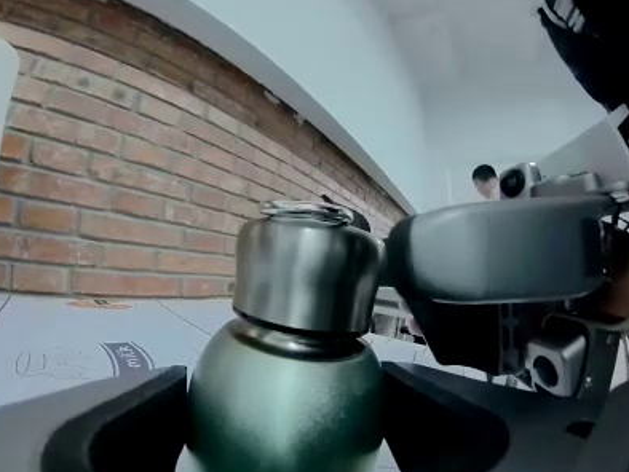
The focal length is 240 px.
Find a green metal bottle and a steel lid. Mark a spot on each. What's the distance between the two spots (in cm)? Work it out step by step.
Green metal bottle: at (286, 434), depth ≈ 6.2 cm
Steel lid: at (308, 271), depth ≈ 7.2 cm
Gap across the image ≈ 5.0 cm
Depth gap = 7.2 − 6.2 = 1.0 cm
Total distance = √(gap across the image² + depth gap²) = √(5.0² + 1.0²) = 5.1 cm
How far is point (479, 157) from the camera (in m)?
2.08
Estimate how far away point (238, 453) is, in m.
0.06
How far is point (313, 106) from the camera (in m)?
0.77
